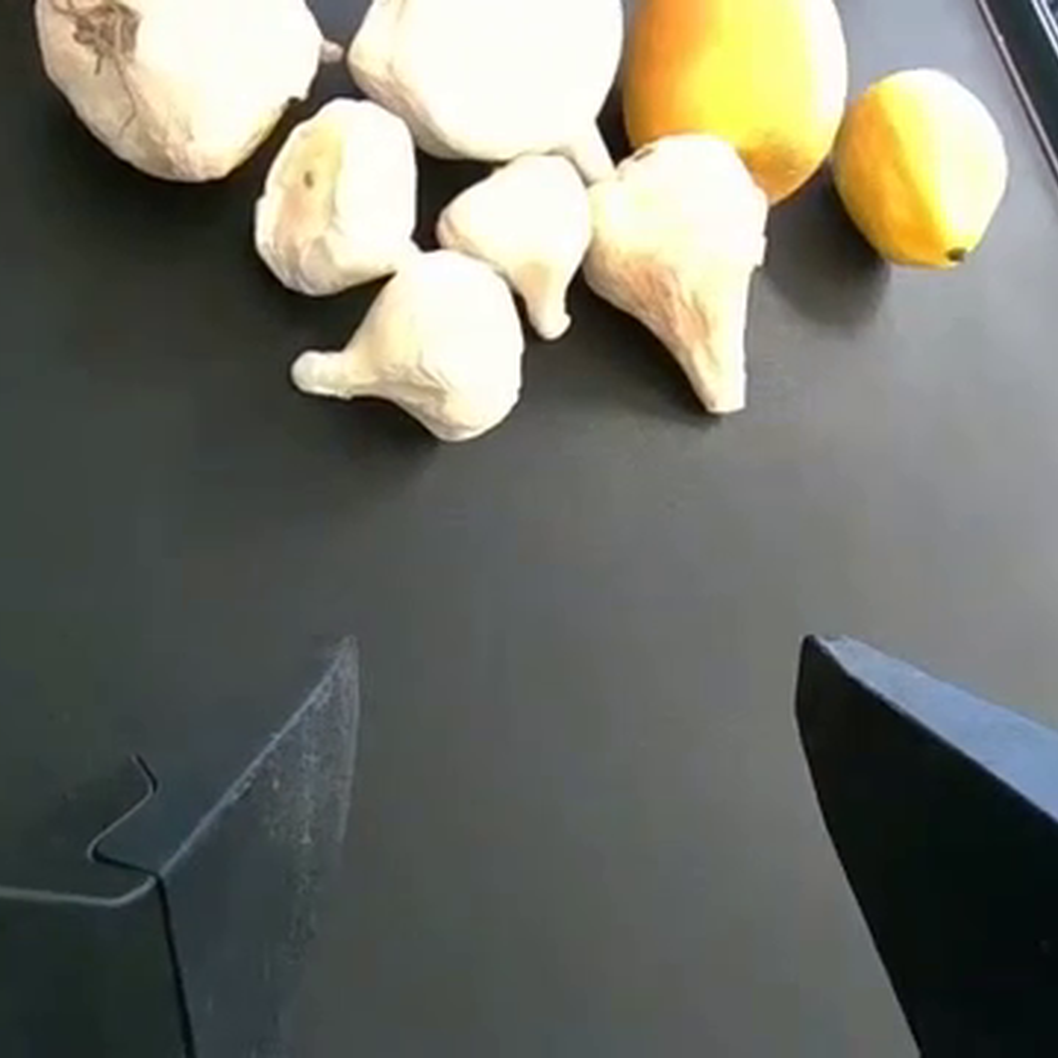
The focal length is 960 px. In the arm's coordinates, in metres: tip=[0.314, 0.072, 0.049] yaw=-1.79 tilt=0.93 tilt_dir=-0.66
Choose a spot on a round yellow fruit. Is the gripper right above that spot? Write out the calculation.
Round yellow fruit: pixel (736, 74)
Spot straight below the gripper: (370, 795)
Error right in the image ≈ 0.067 m
Error up in the image ≈ 0.174 m
Image right, in the arm's axes = (cos(yaw), sin(yaw)) = (cos(-1.79), sin(-1.79)) = (-0.217, -0.976)
Image up, in the arm's axes = (-sin(yaw), cos(yaw)) = (0.976, -0.217)
Move = error right · image right + error up · image up = 0.067 · (-0.217, -0.976) + 0.174 · (0.976, -0.217) = (0.155, -0.103) m
Goal = tip + move = (0.314, 0.072) + (0.155, -0.103) = (0.469, -0.031) m
Length of the move = √(0.155² + (-0.103)²) = 0.186 m
Lined up (within 0.02 m)? 0.186 ≥ 0.02, so no
